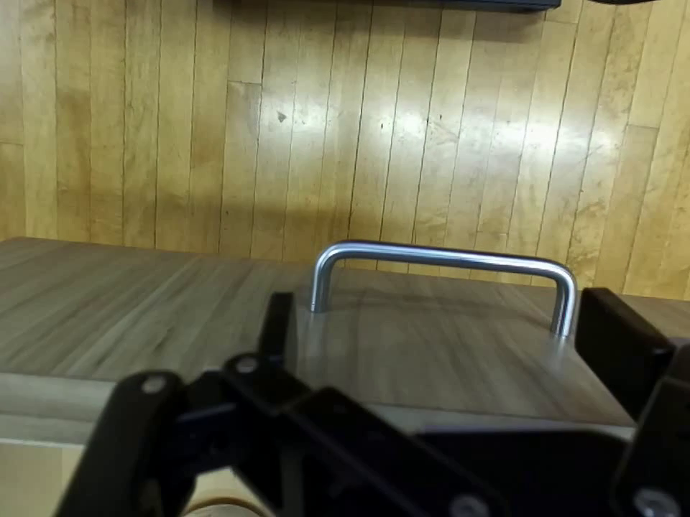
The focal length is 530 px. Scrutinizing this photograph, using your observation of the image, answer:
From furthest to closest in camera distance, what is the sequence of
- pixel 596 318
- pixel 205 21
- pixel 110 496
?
pixel 205 21
pixel 596 318
pixel 110 496

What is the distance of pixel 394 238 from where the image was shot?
94.9 centimetres

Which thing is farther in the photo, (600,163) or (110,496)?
(600,163)

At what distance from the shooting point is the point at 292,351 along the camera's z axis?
0.15 m

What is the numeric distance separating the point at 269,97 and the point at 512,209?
0.47 metres

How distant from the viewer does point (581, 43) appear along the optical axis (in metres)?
0.89

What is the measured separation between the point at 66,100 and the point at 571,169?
87.6 centimetres

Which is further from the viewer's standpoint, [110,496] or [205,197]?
[205,197]

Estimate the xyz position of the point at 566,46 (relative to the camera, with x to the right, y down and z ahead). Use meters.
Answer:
(0.368, -0.355, 0.885)

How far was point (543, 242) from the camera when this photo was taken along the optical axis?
0.96 m

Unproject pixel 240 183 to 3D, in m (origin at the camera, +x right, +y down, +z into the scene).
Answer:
(-0.183, -0.132, 0.920)

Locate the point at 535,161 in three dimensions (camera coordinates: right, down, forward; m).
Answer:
(0.332, -0.170, 0.926)

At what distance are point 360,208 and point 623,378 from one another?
80.9 centimetres

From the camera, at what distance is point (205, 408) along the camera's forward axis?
111 millimetres

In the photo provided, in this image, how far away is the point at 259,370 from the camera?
0.11 metres

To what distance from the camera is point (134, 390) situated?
0.345 ft

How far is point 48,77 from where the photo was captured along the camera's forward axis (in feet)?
2.87

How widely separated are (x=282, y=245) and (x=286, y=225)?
0.127ft

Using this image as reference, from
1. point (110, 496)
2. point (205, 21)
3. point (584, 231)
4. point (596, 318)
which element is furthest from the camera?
point (584, 231)

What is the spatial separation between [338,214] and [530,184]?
0.34m

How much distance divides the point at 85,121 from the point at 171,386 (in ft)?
3.02

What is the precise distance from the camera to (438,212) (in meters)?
0.94

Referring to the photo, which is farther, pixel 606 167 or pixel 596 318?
pixel 606 167
